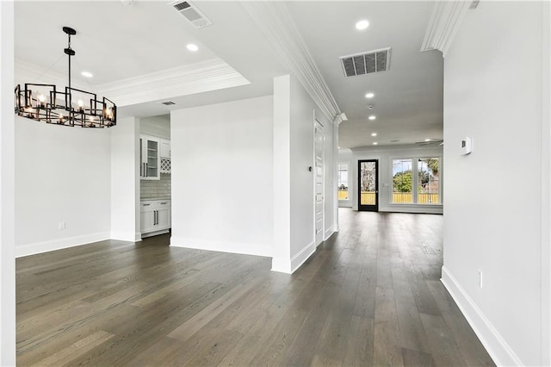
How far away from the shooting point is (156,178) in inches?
241

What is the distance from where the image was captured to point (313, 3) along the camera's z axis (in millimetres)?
2479

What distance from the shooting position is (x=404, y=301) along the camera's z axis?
8.20ft

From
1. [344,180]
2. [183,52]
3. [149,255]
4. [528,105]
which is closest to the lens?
[528,105]

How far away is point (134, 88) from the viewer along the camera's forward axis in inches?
179

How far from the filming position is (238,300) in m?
2.57

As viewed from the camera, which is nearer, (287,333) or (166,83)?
(287,333)

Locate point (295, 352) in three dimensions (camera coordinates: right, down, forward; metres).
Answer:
(0.13, 1.13, 1.76)

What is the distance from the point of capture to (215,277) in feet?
10.5

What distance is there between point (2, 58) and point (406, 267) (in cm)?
403

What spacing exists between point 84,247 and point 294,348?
15.1 feet

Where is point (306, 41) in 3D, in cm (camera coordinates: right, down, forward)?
(37, -167, 312)

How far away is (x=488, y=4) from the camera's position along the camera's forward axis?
71.2 inches

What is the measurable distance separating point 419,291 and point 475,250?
0.92m

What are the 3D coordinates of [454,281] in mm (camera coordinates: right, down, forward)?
(1744, 954, 2576)

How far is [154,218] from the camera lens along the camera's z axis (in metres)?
5.91

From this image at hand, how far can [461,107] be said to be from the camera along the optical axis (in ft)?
7.64

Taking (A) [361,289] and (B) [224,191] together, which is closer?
(A) [361,289]

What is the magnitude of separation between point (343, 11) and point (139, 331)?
131 inches

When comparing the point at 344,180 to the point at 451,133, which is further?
the point at 344,180

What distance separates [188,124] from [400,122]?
5.56 meters

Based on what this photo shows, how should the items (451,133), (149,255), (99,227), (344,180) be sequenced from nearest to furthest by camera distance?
(451,133)
(149,255)
(99,227)
(344,180)

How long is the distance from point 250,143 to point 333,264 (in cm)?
224
